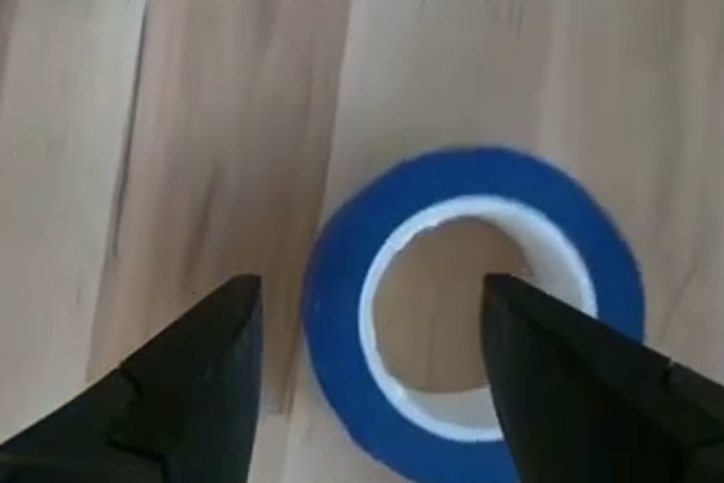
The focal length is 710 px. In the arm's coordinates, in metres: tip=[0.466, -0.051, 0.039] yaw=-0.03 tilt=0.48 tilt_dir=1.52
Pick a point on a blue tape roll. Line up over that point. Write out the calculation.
Blue tape roll: at (428, 433)
Where the gripper would land: (371, 296)
Offset right in the image ≈ 0.010 m
Offset up in the image ≈ -0.024 m
Image right, in the arm's axes = (cos(yaw), sin(yaw)) = (cos(-0.03), sin(-0.03)) = (1.000, -0.030)
Image up, in the arm's axes = (-sin(yaw), cos(yaw)) = (0.030, 1.000)
Move = offset right * image right + offset up * image up = 0.010 * (1.000, -0.030) + (-0.024) * (0.030, 1.000) = (0.009, -0.024) m
New position = tip + move = (0.466, -0.051) + (0.009, -0.024) = (0.475, -0.075) m
Length of the move = sqrt(0.009^2 + (-0.024)^2) = 0.026 m
Lined up before the move (within 0.02 m)? 0.026 >= 0.02, so no
